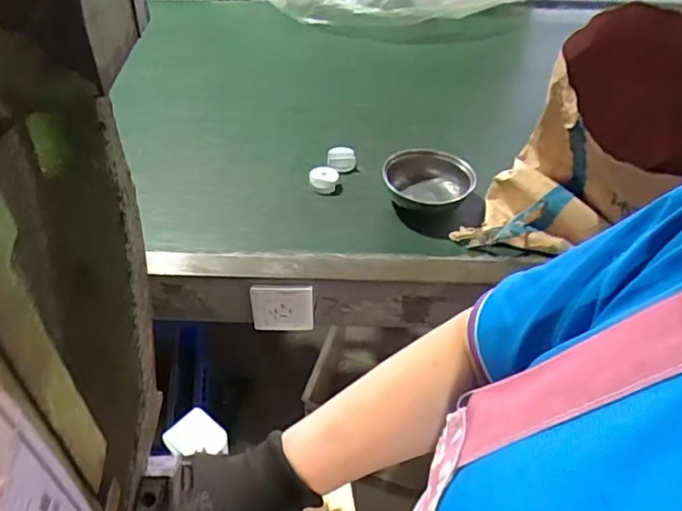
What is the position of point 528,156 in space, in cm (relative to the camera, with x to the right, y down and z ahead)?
(29.7, -15.7, 91.1)

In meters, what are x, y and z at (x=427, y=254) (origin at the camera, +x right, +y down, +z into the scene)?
(0.126, -0.002, 0.831)

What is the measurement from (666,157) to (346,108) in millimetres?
572

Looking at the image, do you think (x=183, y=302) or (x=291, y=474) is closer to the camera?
(x=291, y=474)

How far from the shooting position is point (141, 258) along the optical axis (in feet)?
0.637

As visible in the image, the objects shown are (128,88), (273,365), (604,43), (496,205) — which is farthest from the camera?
(273,365)

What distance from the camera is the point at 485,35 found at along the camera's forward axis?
4.017 ft

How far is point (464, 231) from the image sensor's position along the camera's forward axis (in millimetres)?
860

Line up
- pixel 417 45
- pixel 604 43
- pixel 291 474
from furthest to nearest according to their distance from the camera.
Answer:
1. pixel 417 45
2. pixel 604 43
3. pixel 291 474

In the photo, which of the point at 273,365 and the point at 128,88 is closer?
the point at 128,88

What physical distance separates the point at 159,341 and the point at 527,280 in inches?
49.81

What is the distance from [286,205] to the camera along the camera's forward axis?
0.914m

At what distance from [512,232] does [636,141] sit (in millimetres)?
219

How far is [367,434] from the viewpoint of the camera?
0.396 metres

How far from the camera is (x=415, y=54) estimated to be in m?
1.309

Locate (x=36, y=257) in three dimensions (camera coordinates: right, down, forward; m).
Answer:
(-0.103, 0.001, 0.185)

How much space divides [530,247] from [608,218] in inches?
4.32

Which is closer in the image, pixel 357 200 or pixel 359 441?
pixel 359 441

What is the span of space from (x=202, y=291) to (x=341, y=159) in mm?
354

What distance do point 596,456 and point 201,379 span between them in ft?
4.812

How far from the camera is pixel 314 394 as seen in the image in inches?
52.67

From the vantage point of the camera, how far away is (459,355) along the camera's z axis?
416mm

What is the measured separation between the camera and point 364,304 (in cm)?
81.5
